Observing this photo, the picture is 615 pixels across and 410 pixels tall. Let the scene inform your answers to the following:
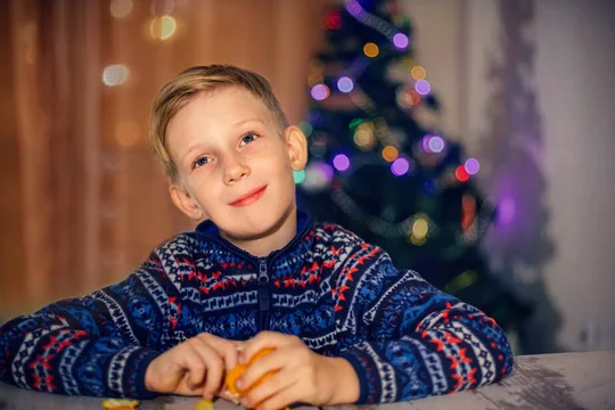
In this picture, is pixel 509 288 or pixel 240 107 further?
pixel 509 288

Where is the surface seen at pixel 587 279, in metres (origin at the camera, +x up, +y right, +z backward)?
(-0.38, 1.43, -3.30)

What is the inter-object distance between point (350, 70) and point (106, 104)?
1361 mm

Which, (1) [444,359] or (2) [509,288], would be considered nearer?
(1) [444,359]

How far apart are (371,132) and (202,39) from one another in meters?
1.24

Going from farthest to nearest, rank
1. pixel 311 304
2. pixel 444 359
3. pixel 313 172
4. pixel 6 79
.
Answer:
pixel 6 79 → pixel 313 172 → pixel 311 304 → pixel 444 359

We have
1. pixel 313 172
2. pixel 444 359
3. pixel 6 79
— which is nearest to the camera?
pixel 444 359

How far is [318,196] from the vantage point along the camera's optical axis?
2.62 m

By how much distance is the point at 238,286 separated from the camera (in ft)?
4.24

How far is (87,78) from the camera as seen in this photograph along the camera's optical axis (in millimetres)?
3231

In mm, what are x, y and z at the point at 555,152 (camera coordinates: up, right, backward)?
(273, 1277, -3322)

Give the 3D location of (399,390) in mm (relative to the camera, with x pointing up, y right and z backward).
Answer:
(-255, 126, -885)

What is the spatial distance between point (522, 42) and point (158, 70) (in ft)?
6.31

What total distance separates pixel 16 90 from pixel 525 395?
300cm

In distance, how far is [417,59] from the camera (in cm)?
359

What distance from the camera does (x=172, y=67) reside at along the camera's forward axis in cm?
335

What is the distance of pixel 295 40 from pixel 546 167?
1484 millimetres

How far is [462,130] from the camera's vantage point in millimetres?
3645

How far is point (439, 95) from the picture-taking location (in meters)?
3.63

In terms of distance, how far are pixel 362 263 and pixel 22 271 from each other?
260 cm

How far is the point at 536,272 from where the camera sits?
11.2 ft

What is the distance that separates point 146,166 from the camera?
337cm

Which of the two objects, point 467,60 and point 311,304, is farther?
point 467,60
